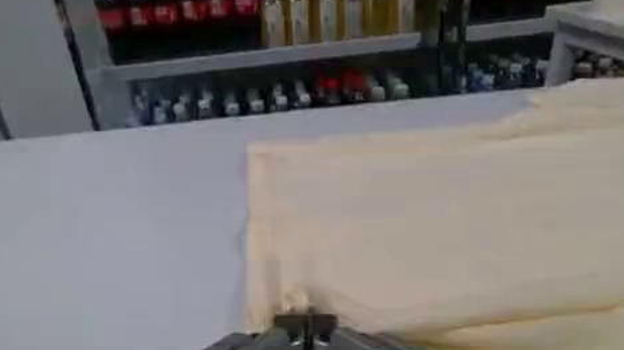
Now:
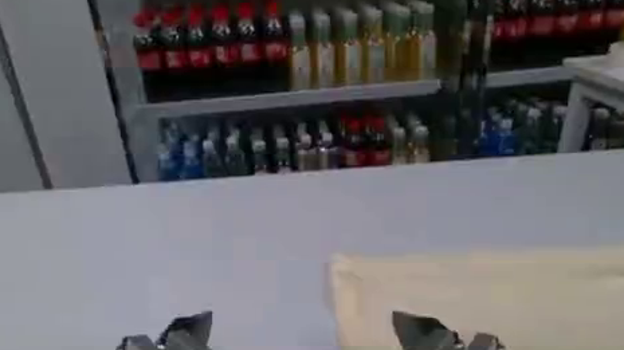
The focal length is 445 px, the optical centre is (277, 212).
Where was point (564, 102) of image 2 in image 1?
[545, 57]
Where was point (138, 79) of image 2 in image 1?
[102, 39]
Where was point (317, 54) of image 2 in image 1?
[290, 8]
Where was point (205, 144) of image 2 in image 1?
[176, 107]
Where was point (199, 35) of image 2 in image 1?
out of view
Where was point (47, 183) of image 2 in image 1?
hidden
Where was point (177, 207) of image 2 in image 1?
[129, 151]
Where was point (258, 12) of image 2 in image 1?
out of view
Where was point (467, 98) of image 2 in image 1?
[447, 54]
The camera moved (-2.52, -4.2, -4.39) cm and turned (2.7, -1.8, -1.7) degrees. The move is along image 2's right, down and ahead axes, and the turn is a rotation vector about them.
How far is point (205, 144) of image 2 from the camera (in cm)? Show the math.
Match in image 1: (176, 107)
Lens distortion: small
With the camera's turn undone = (176, 107) rotated by (-2.7, 1.8, 1.7) degrees = (194, 127)
Parallax in y = 127 − 144 = -17 px
Pixels from centre = 127 − 212 = -85 px
Depth = (focal length × move down − pixels from centre × move ahead) / parallax = (445 × (-4.2) − (-85) × (-4.39)) / (-17) = (-1869 − 373.15) / (-17) = -2242.15 / (-17) = 131.9 cm
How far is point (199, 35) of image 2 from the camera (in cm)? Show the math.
Match in image 1: out of view, so can't triangulate
Depth ≈ 121.6 cm
